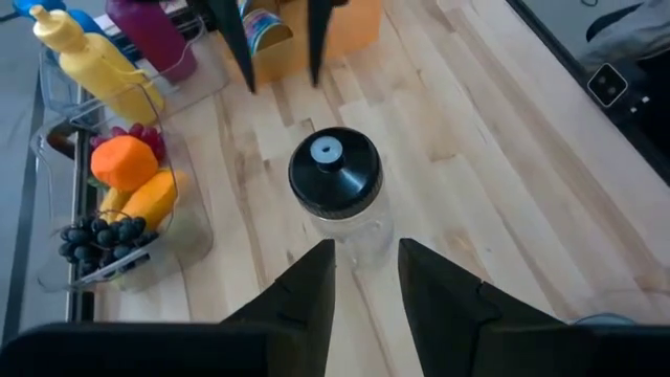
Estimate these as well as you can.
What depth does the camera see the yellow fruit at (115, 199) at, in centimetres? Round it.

46 centimetres.

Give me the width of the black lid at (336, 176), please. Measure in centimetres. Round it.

6 centimetres.

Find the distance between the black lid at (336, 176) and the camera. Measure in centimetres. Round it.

22 centimetres.

